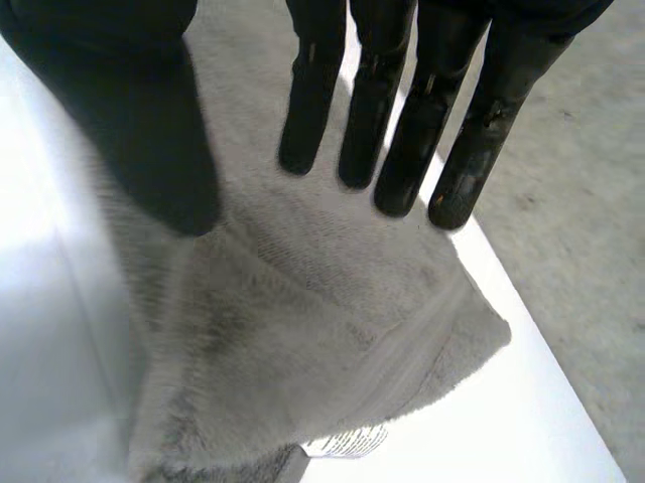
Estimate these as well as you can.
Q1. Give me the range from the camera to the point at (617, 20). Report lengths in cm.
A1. 47.1 centimetres.

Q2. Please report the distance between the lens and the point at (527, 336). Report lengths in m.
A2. 0.510 metres.

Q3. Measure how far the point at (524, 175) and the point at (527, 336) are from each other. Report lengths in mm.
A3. 219 millimetres.

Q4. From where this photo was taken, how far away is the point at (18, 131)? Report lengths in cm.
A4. 17.8 centimetres.

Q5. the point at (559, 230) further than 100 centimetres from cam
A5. No.

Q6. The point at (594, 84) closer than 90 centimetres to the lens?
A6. Yes.

